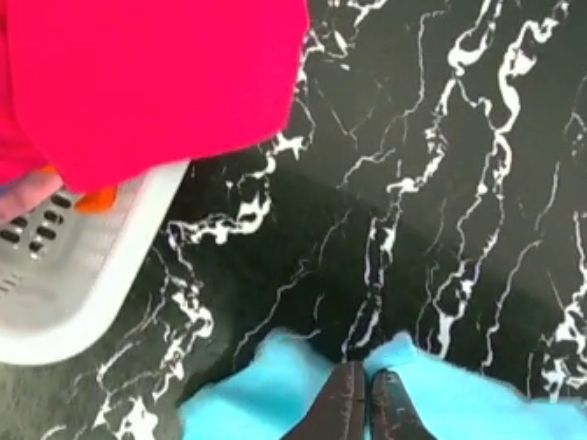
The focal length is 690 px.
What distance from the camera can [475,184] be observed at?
0.47m

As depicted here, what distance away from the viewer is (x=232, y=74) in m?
0.30

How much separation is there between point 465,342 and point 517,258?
7.2 centimetres

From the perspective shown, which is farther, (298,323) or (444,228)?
(444,228)

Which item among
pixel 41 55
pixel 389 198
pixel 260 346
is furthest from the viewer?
pixel 389 198

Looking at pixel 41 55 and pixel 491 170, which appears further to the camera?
pixel 491 170

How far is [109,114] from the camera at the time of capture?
308 millimetres

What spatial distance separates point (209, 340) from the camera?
0.41 meters

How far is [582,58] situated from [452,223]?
16.6 cm

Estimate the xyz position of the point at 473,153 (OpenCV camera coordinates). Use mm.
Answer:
(125, -46, 469)

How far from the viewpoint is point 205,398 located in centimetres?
40.3

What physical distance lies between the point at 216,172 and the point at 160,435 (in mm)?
160

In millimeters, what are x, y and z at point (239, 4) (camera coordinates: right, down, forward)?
(-22, -91, 305)

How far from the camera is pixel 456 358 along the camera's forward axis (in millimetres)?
452

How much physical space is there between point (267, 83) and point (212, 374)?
18.9 cm

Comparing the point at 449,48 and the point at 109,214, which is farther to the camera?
the point at 449,48

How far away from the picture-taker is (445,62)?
47.0 cm

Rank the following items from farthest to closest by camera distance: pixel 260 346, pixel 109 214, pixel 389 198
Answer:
pixel 389 198, pixel 260 346, pixel 109 214

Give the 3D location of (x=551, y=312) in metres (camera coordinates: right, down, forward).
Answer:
(0.186, 0.067, 0.473)

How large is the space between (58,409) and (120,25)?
0.22m

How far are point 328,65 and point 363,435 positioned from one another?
1.232 feet

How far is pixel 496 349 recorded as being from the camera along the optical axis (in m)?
0.46

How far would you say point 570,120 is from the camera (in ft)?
1.61
